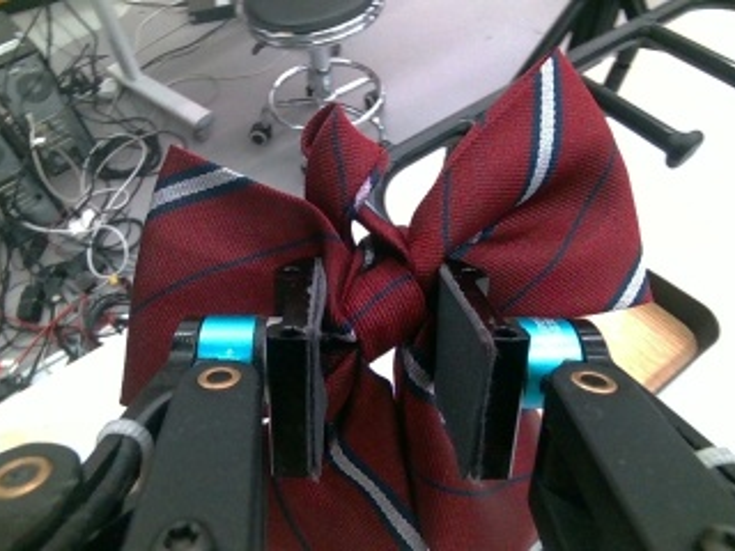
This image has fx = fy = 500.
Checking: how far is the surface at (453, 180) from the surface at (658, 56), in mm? ~546 millimetres
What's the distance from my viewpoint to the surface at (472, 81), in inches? ~62.1 inches
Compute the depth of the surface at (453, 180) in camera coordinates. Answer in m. ~0.097 metres
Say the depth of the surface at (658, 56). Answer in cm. ~52.3 centimetres
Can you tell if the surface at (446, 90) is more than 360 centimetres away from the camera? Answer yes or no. No
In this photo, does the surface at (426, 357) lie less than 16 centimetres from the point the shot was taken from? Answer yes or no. Yes
